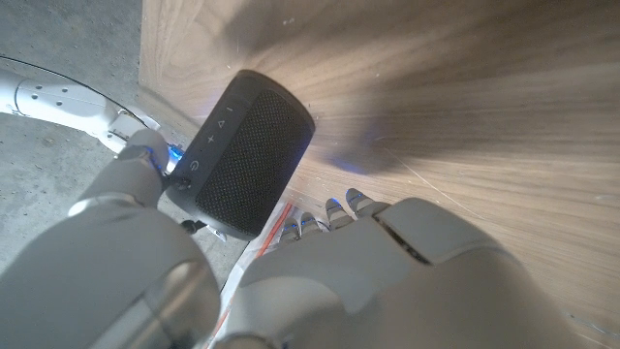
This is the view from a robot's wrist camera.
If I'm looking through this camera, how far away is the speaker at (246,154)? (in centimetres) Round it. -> 15 centimetres.
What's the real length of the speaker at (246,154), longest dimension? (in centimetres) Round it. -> 10 centimetres.
